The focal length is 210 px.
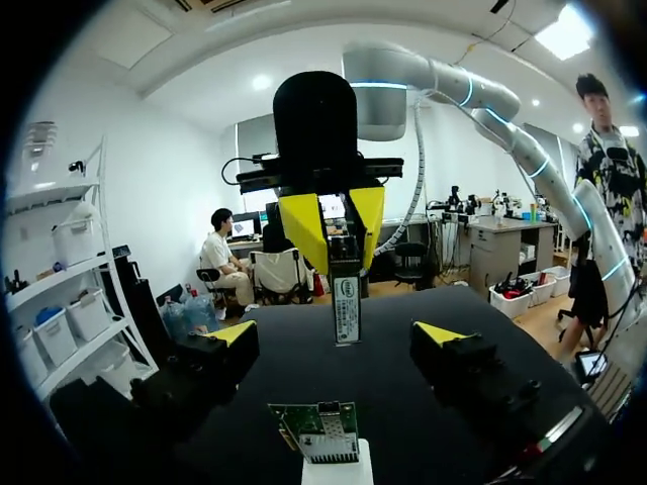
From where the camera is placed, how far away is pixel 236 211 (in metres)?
3.029

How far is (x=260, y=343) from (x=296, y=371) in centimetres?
13.8

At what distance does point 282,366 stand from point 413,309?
1.120 ft

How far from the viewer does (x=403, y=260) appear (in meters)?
2.534

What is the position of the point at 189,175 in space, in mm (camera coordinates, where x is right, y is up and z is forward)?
(-1845, 921, 2161)

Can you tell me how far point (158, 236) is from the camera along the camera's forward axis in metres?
1.659

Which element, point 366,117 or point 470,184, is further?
point 470,184

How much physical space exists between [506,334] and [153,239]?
254.9 cm

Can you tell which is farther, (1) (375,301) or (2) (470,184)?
(2) (470,184)

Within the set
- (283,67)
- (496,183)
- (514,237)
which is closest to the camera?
(514,237)

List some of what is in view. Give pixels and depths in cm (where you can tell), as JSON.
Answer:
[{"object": "optical module", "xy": [346, 299], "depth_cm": 9.8}, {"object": "green board", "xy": [318, 431]}]

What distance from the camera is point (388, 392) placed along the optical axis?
26.7 cm

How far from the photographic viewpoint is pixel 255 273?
1706 mm

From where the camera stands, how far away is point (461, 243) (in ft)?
6.964

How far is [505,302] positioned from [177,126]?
3867 millimetres

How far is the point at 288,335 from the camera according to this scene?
1.506 ft

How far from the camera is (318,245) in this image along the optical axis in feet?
0.300

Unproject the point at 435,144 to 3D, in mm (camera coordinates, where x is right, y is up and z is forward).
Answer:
(1483, 1490, 2592)
